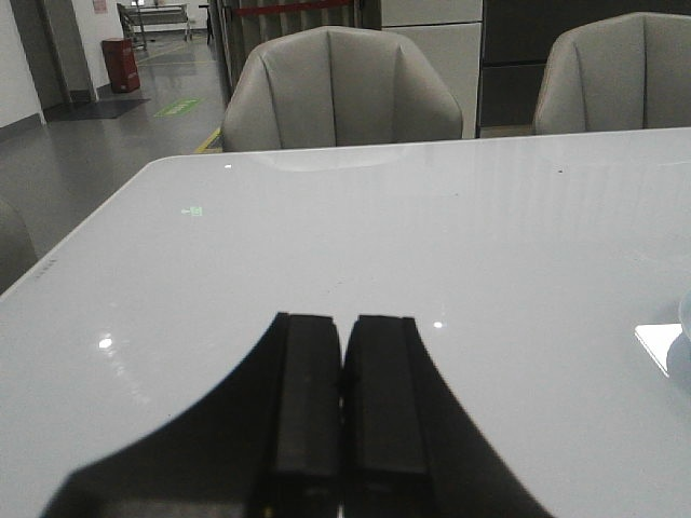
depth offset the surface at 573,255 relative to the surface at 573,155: -11 inches
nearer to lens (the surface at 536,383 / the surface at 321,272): The surface at 536,383
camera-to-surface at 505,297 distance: 18 inches
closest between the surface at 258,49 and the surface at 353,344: The surface at 353,344
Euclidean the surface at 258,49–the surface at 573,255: 35 inches
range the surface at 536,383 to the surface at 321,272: 9 inches
